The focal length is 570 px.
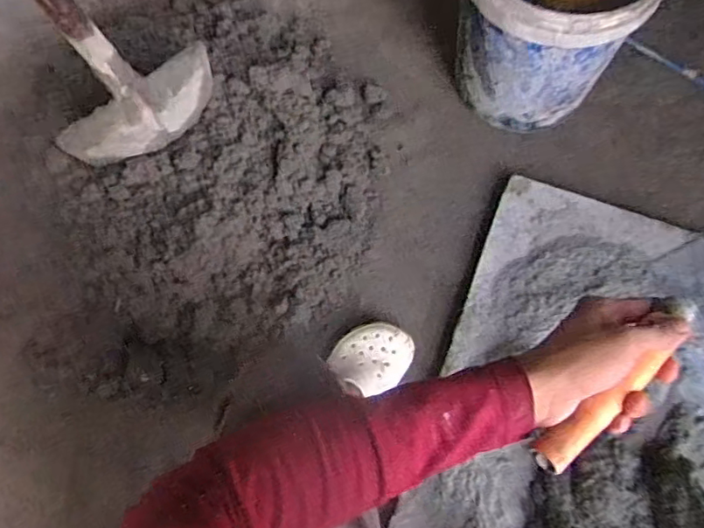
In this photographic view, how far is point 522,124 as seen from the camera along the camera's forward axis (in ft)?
3.303

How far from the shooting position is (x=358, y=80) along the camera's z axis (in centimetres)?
105.3

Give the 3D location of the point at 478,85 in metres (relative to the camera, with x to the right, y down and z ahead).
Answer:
(0.217, -0.306, 0.968)

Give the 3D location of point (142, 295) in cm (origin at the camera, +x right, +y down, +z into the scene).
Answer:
(-31.5, 4.7, 87.3)

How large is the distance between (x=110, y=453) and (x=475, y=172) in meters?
0.772

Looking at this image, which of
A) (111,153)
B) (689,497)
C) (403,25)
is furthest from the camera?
(403,25)

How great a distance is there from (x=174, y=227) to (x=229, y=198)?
0.099 metres

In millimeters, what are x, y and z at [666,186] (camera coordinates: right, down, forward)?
(559, -137, 993)

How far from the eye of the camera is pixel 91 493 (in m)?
0.856

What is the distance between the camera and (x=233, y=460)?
0.362m

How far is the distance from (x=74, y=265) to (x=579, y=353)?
0.751 meters

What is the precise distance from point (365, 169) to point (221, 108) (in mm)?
259

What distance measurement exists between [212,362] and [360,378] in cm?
23.5

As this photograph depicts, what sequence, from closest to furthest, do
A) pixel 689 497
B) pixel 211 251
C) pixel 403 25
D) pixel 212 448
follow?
pixel 212 448
pixel 689 497
pixel 211 251
pixel 403 25

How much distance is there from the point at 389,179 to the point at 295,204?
18.1 cm

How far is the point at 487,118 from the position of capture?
1.036 m

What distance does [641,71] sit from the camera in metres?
1.040

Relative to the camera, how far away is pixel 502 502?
0.789m

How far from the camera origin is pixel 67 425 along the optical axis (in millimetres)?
880

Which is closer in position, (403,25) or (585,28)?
(585,28)

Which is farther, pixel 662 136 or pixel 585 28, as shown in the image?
pixel 662 136

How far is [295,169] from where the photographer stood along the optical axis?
0.944 m

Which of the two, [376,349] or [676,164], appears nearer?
[376,349]
